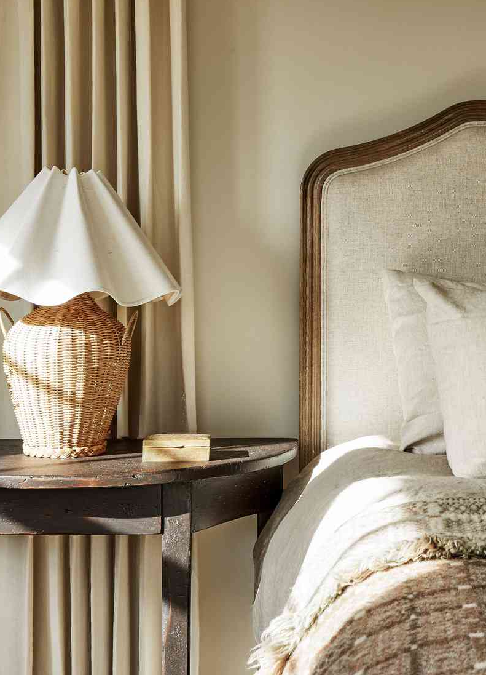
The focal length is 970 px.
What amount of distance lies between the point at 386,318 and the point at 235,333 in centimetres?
37

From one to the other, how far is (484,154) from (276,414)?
772 mm

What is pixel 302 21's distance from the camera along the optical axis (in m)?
2.30

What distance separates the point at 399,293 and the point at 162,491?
0.69 metres

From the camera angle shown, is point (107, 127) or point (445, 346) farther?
point (107, 127)

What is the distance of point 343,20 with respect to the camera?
7.52 feet

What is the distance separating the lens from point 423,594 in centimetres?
100

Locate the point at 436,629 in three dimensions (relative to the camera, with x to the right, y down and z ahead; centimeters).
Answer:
(18, 27, 91)

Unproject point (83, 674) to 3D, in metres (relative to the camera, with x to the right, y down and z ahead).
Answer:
(-0.35, 0.75, 2.19)

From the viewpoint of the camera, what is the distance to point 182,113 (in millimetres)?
2221

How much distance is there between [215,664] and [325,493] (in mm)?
772

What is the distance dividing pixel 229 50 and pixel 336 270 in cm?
59

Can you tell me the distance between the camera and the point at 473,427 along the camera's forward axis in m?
1.76

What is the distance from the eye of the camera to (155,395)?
7.43 feet

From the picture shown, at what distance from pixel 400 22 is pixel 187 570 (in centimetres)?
135

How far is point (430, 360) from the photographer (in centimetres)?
205

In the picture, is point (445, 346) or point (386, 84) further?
point (386, 84)

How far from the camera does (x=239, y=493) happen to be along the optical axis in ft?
6.55

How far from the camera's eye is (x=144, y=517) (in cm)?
181

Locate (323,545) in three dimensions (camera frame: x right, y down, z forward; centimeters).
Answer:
(12, 31, 146)
